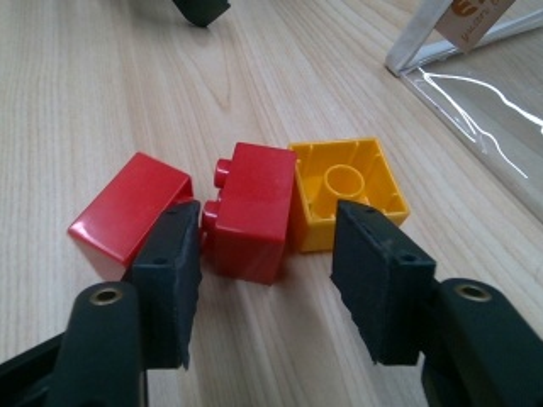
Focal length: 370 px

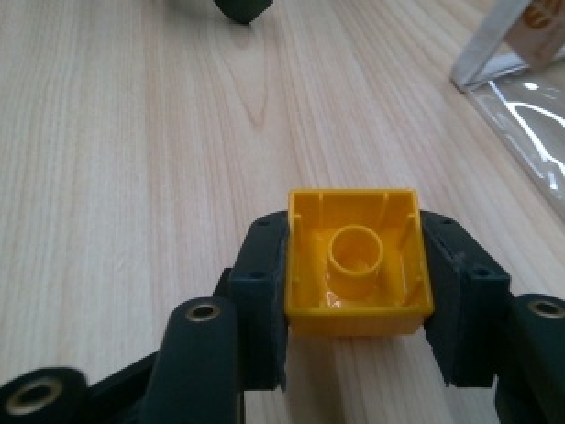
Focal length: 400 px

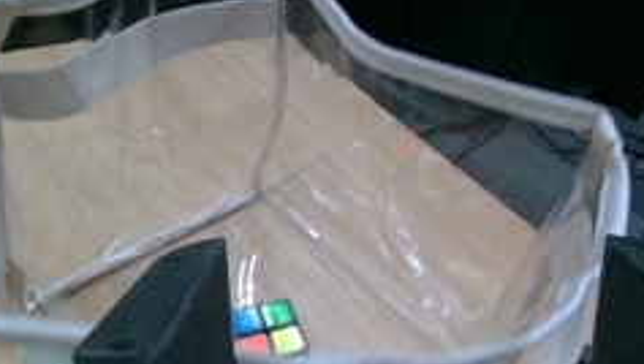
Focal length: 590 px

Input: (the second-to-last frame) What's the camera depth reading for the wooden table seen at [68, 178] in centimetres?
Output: 14.7
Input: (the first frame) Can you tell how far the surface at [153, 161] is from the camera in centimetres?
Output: 10.3
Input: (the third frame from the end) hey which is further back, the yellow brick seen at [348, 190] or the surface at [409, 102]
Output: surface at [409, 102]
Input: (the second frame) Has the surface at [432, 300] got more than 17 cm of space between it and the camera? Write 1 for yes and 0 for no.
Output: 0
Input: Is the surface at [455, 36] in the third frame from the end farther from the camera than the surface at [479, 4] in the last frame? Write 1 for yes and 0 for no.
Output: 0
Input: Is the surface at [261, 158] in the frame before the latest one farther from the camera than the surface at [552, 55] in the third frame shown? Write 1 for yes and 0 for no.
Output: 0
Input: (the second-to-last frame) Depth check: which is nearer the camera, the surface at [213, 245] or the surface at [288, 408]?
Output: surface at [288, 408]
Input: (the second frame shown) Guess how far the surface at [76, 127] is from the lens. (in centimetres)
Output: 16.0
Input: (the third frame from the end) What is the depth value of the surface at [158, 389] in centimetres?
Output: 10.2
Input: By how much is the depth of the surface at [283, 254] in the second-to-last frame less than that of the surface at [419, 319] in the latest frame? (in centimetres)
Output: 32.3
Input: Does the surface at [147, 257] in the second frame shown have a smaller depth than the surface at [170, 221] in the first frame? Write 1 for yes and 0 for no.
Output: 0
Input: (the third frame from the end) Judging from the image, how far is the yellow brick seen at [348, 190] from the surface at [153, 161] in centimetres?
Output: 5.5
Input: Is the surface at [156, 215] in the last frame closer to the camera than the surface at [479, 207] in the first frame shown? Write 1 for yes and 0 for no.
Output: 0
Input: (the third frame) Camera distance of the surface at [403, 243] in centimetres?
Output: 46.3
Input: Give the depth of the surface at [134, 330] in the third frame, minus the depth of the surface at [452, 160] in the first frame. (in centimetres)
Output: -9.0
